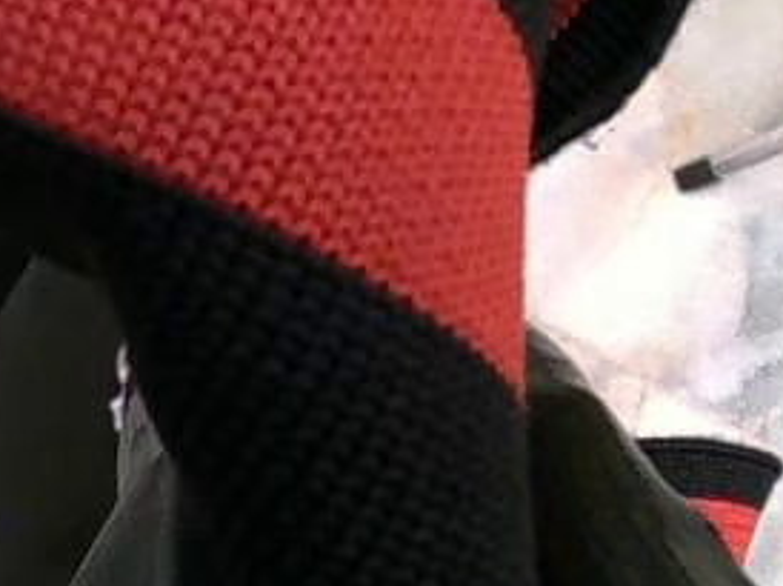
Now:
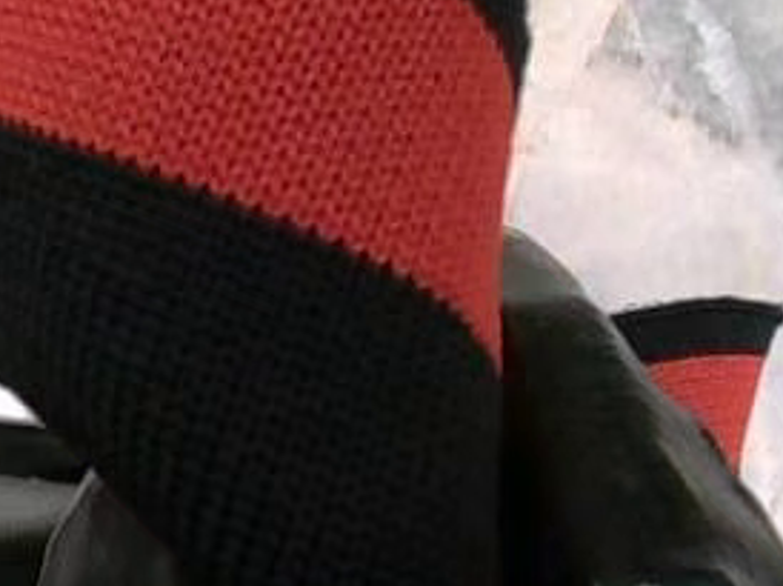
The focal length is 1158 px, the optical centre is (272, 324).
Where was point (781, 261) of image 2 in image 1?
hidden
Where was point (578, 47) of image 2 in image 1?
hidden
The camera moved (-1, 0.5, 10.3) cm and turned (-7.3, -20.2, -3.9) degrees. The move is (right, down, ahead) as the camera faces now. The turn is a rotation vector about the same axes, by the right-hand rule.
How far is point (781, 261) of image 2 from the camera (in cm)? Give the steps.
Match in image 1: hidden, so can't triangulate
Depth by eye ≈ 74.8 cm
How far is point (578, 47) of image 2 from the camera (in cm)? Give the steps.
Match in image 1: hidden, so can't triangulate
Depth by eye ≈ 78.2 cm
